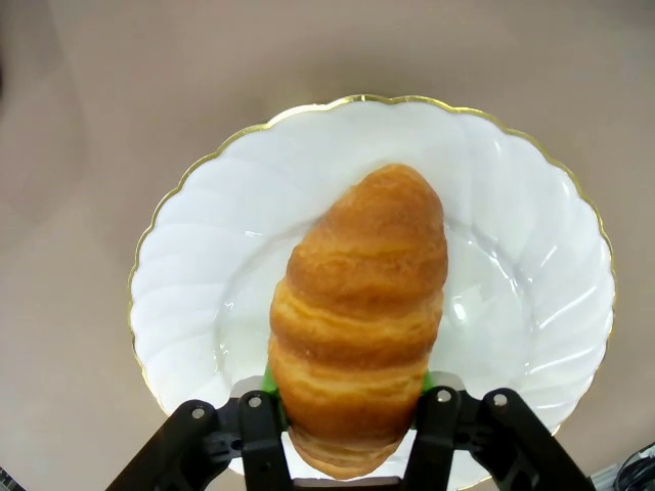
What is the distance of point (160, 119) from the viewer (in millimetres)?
125

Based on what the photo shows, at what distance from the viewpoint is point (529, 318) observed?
0.448 ft

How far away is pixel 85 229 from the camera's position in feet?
0.48

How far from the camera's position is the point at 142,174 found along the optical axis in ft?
0.44

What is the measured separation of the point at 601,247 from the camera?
4.53 inches

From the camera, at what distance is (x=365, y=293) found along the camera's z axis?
10.2cm

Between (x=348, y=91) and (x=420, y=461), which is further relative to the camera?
(x=348, y=91)

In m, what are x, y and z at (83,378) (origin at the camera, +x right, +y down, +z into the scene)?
(-0.157, 0.080, 0.190)

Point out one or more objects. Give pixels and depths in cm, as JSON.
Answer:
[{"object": "plate", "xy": [195, 266], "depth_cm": 13.7}]

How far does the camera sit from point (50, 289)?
0.16m

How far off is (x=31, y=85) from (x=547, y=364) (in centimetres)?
27.4

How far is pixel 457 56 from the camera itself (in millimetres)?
109

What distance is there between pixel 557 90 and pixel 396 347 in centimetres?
10.9

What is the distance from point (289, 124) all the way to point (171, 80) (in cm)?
5.3

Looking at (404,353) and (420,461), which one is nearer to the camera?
(420,461)

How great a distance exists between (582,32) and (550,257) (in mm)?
90

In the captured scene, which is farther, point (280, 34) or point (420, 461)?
point (280, 34)

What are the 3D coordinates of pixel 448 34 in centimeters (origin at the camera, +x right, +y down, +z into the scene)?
(4.1, -7.5, 10.6)
